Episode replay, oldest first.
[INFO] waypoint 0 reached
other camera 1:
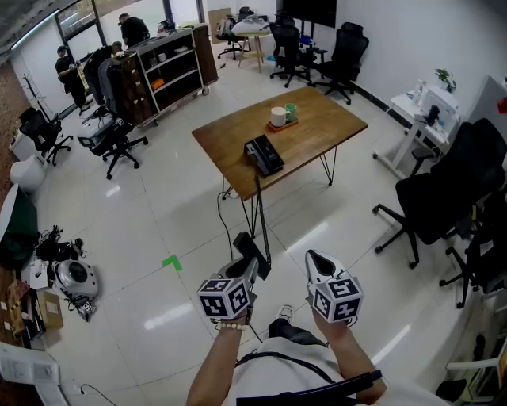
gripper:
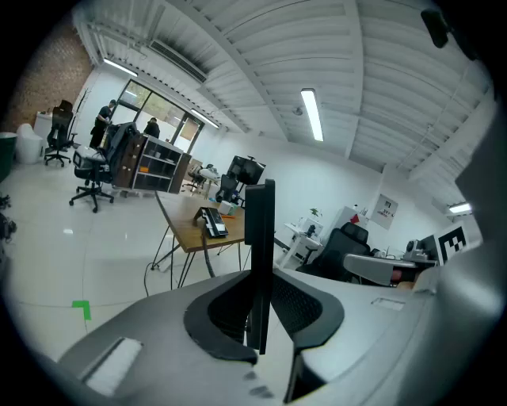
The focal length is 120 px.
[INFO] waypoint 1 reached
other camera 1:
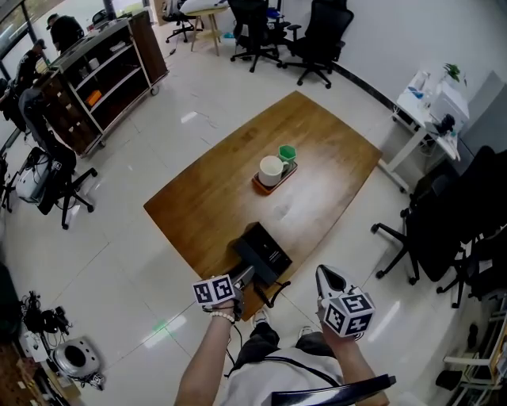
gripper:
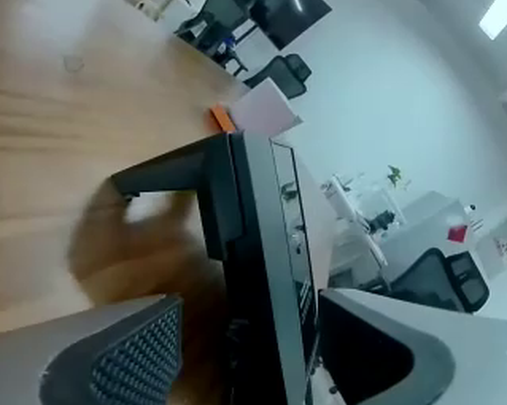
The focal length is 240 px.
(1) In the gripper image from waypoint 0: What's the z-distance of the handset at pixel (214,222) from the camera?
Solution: Seen from the camera, the handset at pixel (214,222) lies at a depth of 0.59 meters.
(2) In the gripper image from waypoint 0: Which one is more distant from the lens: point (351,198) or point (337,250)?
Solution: Depth comparison of point (351,198) and point (337,250): the farther is point (351,198).
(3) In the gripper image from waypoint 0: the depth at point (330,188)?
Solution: The distance from the camera to point (330,188) is 2.25 meters.
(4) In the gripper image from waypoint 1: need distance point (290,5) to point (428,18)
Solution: Between point (290,5) and point (428,18), the distance is 1.42 meters.
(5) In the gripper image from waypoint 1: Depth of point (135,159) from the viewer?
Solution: The z-distance from the camera to point (135,159) is 0.16 meters.
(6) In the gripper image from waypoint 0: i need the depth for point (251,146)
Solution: Relative to the camera, point (251,146) sits at a depth of 3.46 meters.
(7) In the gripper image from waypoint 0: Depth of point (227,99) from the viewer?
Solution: The depth of point (227,99) is 2.39 meters.
